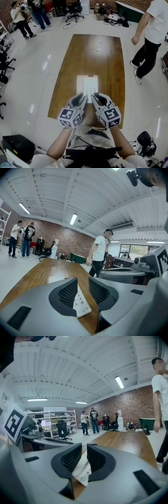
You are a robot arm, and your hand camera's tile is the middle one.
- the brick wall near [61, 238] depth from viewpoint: 128 in
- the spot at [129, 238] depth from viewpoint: 122 in
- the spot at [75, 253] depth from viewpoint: 150 in
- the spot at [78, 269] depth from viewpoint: 25 in
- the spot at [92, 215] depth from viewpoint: 84 in
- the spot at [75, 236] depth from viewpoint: 144 in
